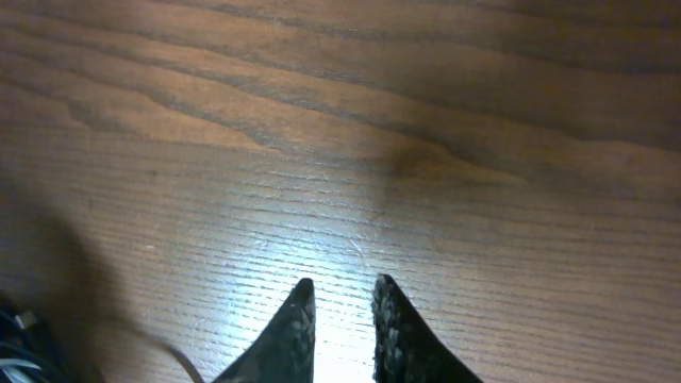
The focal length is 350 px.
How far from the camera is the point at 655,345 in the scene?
0.134 meters

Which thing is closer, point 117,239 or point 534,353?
point 534,353

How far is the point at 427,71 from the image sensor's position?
0.461 ft

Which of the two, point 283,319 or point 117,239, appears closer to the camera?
point 283,319

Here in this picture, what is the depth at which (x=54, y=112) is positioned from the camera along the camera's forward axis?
170 mm

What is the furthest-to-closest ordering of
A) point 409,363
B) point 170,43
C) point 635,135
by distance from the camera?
point 170,43 → point 635,135 → point 409,363

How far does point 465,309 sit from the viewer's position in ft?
0.476

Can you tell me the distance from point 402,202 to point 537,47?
0.080 meters

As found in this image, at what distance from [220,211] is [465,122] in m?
0.114

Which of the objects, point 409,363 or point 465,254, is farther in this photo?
point 465,254

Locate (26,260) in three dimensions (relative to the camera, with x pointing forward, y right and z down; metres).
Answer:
(0.179, -0.163, 0.037)

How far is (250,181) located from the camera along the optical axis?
0.156 m

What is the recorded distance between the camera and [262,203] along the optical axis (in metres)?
0.156

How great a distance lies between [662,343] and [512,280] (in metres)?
0.060

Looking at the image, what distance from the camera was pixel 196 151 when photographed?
15.9 centimetres

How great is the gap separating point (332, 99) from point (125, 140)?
102 mm

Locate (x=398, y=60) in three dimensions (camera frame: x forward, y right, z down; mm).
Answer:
(142, 25, -53)

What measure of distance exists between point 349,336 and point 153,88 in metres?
0.145

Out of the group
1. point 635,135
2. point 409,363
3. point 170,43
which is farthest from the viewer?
point 170,43

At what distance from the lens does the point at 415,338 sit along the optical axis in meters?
0.066

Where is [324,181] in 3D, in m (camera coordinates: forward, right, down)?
(0.151, -0.006, -0.004)

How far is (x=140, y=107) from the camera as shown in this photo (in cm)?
16.2

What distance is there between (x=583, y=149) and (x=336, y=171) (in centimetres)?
9.8
